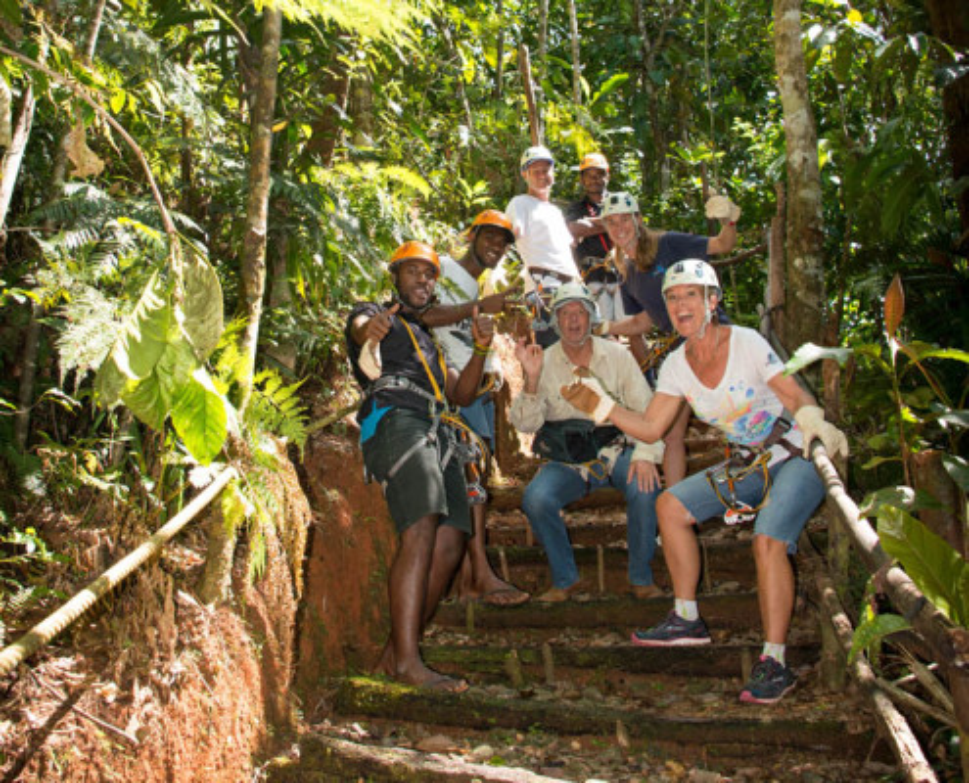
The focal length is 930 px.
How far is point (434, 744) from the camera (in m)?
4.30
